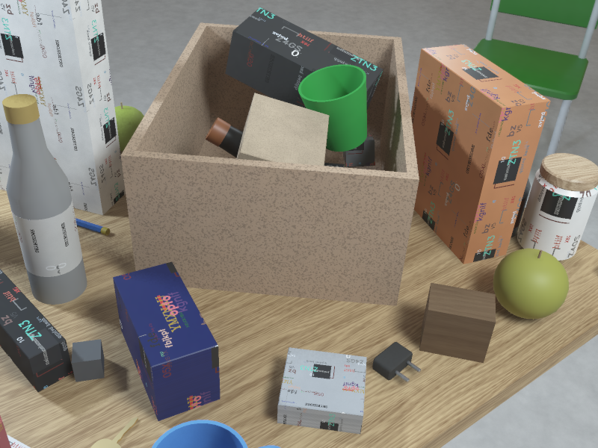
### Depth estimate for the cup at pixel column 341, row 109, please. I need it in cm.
75.9

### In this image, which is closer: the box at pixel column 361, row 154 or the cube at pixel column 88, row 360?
cube

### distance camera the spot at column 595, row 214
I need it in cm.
259.0

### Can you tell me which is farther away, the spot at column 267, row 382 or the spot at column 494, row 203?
spot at column 494, row 203

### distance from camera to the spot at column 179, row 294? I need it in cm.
64.6

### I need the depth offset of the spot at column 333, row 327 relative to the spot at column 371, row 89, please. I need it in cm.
-15.1

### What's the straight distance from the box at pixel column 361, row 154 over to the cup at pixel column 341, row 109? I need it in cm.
12.1

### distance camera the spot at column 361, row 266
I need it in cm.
72.8

